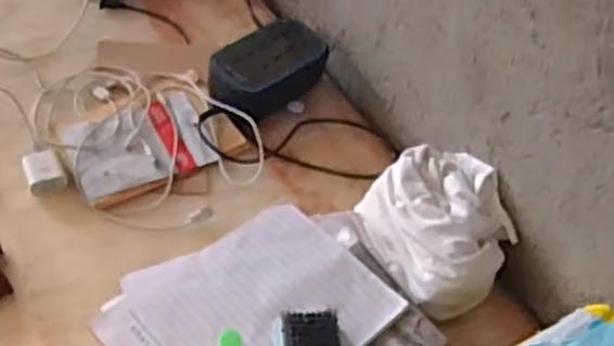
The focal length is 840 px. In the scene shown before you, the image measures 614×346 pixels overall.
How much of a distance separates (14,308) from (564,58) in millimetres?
591

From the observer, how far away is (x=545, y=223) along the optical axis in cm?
87.2

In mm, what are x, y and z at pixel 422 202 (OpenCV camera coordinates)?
(122, 31, 895)

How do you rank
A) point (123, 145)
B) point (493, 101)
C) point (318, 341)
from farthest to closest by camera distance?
point (123, 145) > point (493, 101) > point (318, 341)

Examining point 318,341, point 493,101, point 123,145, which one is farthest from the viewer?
point 123,145

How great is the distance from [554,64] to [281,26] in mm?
388

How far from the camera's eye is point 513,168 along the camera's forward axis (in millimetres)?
886

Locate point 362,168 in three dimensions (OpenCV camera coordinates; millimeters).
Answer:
(67, -5, 1009)

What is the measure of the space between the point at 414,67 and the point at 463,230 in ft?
0.683

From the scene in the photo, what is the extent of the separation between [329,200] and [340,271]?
0.138 metres

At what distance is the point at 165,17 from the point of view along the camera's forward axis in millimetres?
1159

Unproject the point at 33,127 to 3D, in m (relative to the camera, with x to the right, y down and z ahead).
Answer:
(-0.331, -0.055, 0.989)

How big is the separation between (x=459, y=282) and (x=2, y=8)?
70.7 cm

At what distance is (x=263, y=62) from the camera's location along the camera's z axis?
3.379ft

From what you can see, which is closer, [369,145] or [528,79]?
[528,79]

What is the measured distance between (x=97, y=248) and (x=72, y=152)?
13.3cm

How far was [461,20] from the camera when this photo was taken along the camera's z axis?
87.3 centimetres

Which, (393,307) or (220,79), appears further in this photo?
(220,79)

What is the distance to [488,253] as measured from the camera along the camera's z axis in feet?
2.914

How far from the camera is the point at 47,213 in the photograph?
0.922m

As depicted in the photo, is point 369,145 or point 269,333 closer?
point 269,333

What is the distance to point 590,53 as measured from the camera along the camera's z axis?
74.1cm

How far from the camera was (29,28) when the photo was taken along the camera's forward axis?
1.088 metres
